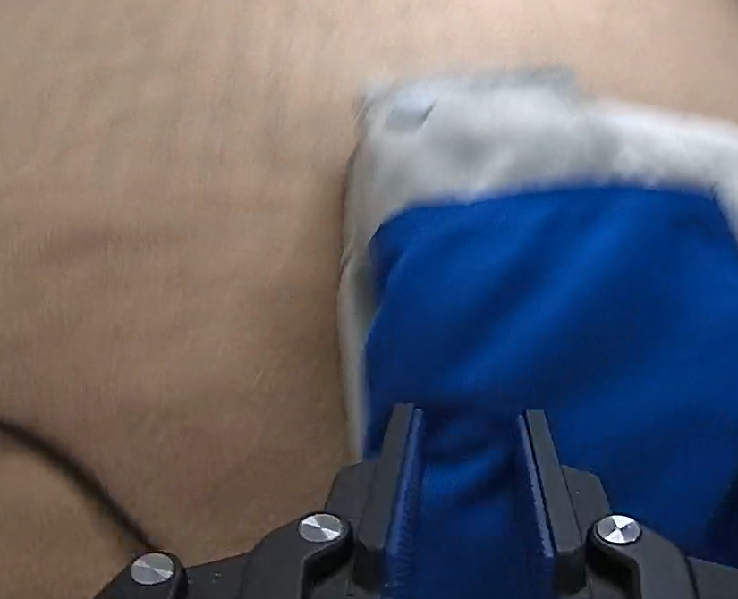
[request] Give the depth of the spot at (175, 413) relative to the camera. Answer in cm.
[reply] 16.3 cm.
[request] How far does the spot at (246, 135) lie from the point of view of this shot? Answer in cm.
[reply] 21.7 cm.
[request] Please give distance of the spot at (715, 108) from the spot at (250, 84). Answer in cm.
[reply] 30.6 cm.
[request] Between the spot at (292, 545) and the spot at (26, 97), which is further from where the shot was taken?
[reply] The spot at (26, 97).
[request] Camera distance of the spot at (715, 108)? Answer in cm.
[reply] 30.9 cm.
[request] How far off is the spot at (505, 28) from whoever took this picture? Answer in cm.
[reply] 29.4 cm.
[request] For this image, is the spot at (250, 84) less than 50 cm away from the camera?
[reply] Yes.
